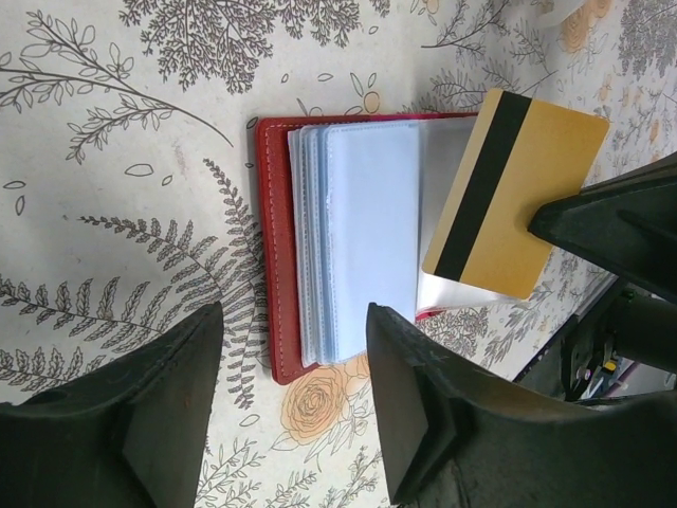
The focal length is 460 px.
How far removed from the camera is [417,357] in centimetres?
9.8

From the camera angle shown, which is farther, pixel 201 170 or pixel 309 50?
pixel 309 50

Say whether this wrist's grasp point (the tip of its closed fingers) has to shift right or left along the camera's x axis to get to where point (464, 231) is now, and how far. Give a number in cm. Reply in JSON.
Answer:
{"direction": "right", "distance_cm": 7.0}

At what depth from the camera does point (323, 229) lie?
17.2cm

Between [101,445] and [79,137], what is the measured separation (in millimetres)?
96

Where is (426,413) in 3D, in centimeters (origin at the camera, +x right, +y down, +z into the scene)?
(1.6, 2.9, 8.5)

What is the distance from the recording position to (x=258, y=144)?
0.16 metres

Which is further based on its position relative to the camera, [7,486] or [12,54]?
[12,54]

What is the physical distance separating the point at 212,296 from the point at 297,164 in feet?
0.19

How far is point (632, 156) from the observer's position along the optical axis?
1.410 ft

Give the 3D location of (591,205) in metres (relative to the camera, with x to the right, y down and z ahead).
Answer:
(0.107, -0.020, 0.201)

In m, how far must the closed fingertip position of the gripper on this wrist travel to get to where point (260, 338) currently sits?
0.04

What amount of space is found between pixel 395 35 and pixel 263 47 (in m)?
0.07

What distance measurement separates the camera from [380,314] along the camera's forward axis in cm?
13.4

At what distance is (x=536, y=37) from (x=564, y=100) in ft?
0.19

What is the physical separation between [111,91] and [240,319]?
0.293 ft

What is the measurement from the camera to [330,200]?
17.1cm

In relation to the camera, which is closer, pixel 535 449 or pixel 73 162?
pixel 535 449

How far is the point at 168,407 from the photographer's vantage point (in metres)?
0.09

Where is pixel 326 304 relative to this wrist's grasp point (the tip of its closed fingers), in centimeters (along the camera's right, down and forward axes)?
(0.9, -0.1, 3.0)

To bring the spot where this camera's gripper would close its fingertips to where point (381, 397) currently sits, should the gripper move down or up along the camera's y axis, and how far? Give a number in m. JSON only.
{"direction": "down", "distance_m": 0.021}

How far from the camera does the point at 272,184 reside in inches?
6.36

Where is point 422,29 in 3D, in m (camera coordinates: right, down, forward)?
(0.037, -0.102, 0.209)

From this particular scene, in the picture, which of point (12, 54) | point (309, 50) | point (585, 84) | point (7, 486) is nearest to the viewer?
point (7, 486)

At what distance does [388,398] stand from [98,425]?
78 mm

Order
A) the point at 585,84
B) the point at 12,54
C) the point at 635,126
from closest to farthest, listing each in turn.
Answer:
the point at 12,54 → the point at 585,84 → the point at 635,126

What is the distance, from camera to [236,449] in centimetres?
18.3
